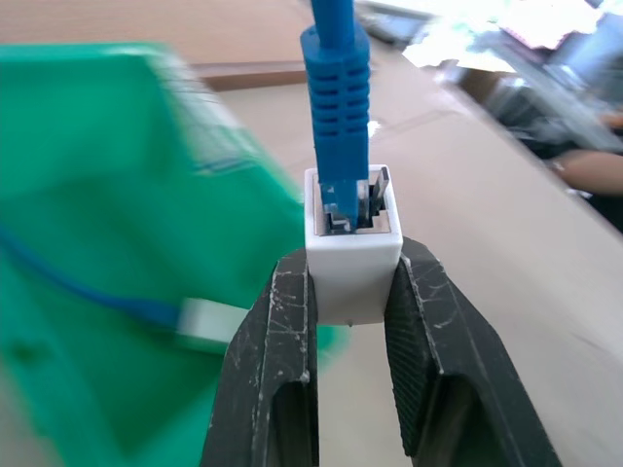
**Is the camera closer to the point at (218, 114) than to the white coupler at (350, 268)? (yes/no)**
no

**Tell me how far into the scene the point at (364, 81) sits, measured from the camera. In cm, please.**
about 6.3 centimeters

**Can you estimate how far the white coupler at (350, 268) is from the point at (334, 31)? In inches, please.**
about 1.7 inches

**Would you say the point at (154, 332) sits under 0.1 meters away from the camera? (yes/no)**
no

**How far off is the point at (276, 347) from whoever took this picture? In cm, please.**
about 6.1 centimeters

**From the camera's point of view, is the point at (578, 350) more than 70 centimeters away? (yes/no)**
no

